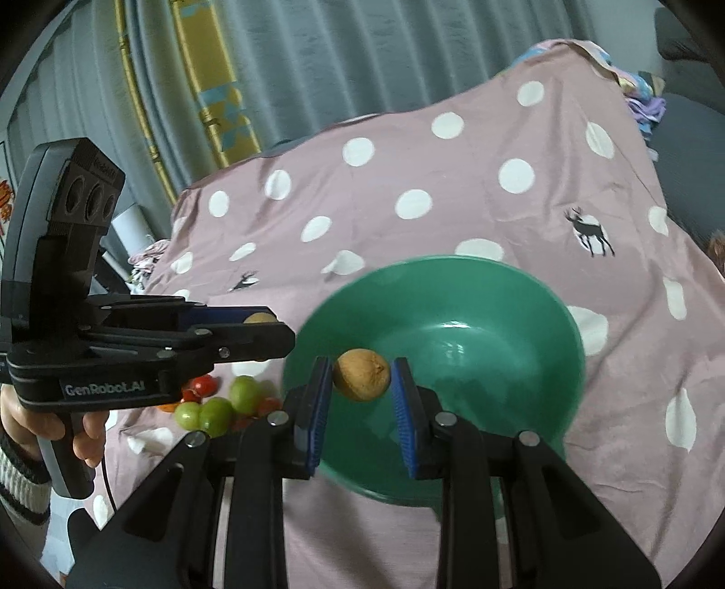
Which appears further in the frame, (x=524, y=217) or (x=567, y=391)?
(x=524, y=217)

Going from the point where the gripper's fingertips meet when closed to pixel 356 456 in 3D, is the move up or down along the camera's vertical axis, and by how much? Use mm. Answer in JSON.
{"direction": "down", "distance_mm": 77}

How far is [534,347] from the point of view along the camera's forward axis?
19.6cm

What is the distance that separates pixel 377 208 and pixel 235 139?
30.76 inches

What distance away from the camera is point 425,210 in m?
0.477

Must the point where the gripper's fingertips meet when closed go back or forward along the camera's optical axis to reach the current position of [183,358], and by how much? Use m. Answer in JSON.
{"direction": "back", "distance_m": 0.045}

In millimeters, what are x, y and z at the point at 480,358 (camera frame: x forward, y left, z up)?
(232, -105, -57)

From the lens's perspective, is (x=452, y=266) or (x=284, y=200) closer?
(x=452, y=266)

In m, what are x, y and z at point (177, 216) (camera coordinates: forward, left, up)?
(0.652, 0.542, 0.230)

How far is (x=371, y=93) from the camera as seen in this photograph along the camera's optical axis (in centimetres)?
80.2

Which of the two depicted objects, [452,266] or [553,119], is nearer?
[452,266]

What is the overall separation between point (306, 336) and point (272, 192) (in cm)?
50.0

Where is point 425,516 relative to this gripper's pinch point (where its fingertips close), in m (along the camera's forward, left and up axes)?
(0.014, -0.041, -0.115)

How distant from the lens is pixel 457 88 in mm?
759

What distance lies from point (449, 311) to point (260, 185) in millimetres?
545

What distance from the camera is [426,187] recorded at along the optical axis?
1.609 feet

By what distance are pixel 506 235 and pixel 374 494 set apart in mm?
385

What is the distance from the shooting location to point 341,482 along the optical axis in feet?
0.381

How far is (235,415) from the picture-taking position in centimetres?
24.3

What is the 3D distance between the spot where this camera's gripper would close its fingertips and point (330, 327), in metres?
0.113

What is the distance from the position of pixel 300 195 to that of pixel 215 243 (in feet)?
0.879

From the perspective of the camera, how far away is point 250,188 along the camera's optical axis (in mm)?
603

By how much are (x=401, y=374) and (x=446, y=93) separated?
1.051m

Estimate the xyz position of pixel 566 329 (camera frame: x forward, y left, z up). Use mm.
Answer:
(149, -135, -23)

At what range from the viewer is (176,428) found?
0.840 ft

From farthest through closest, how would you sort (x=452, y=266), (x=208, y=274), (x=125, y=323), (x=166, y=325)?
1. (x=208, y=274)
2. (x=452, y=266)
3. (x=166, y=325)
4. (x=125, y=323)

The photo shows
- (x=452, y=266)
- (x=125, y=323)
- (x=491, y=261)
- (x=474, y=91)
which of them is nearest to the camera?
(x=125, y=323)
